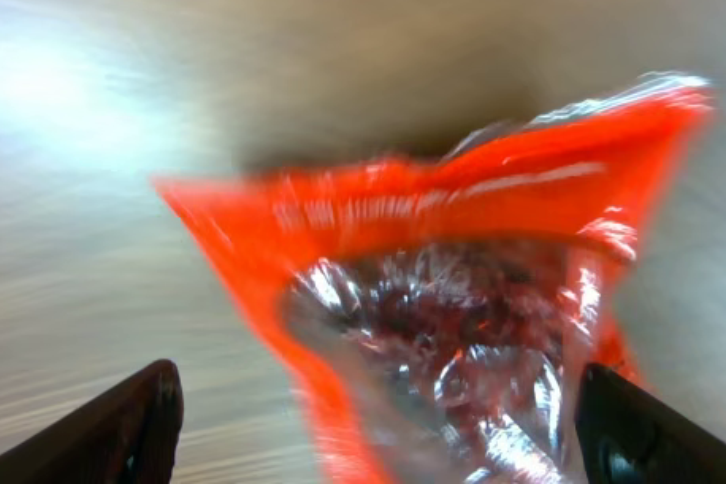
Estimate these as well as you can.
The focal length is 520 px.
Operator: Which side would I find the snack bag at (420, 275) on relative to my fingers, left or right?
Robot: Right.
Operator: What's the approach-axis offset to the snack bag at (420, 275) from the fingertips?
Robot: 36 millimetres.
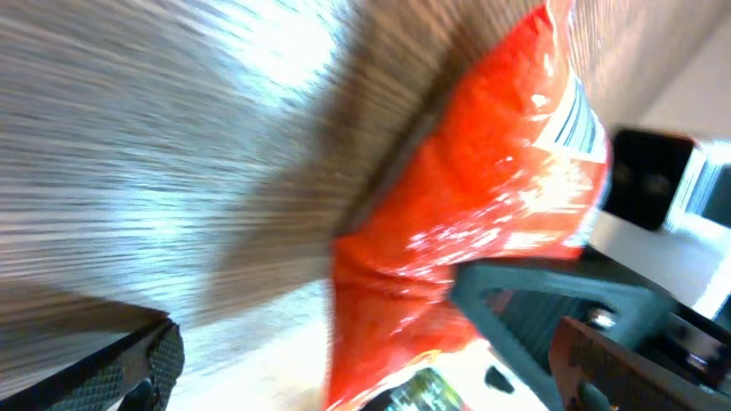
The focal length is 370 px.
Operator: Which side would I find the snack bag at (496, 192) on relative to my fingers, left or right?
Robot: Right.
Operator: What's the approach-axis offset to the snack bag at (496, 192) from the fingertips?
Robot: 25 millimetres.
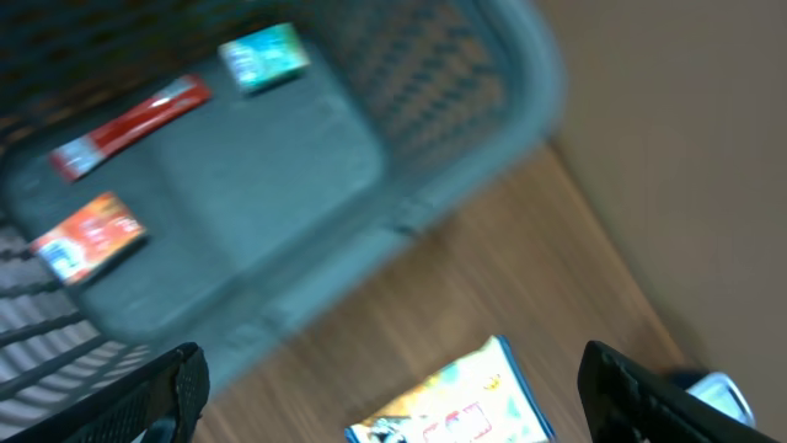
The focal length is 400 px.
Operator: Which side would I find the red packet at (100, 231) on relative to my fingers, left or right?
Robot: Left.
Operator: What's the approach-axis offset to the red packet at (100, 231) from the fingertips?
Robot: 258 millimetres.
